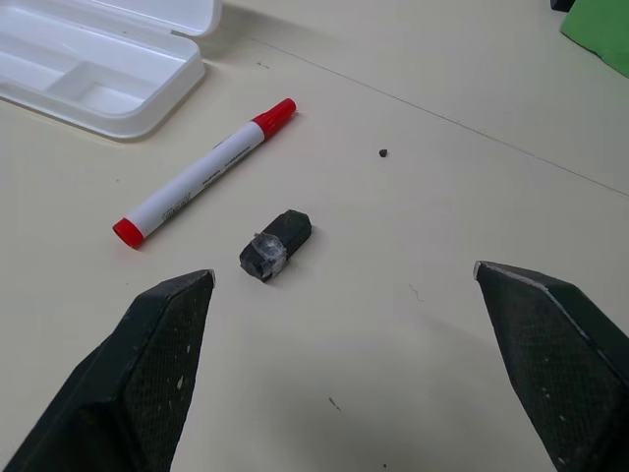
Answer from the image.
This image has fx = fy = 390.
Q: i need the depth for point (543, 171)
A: Seen from the camera, point (543, 171) lies at a depth of 24.3 cm.
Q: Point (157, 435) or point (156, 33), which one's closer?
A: In the depth comparison of point (156, 33) and point (157, 435), the closer one is point (157, 435).
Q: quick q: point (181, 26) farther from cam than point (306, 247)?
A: Yep.
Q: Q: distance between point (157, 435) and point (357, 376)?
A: distance from point (157, 435) to point (357, 376) is roughly 9.4 cm
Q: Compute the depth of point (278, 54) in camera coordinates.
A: Seen from the camera, point (278, 54) lies at a depth of 28.6 cm.
